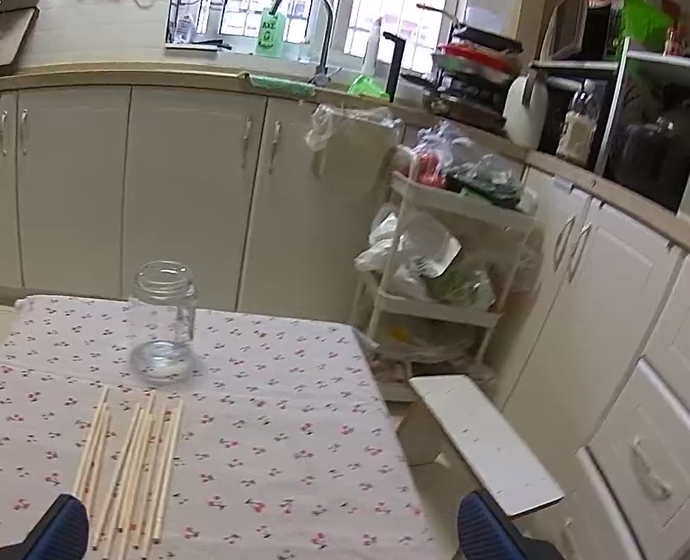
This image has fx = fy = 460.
* **the surface at (266, 17) camera distance:** 5.0ft
* **the surface at (437, 59) camera distance:** 4.7ft
* **the surface at (318, 72) camera distance:** 4.9ft
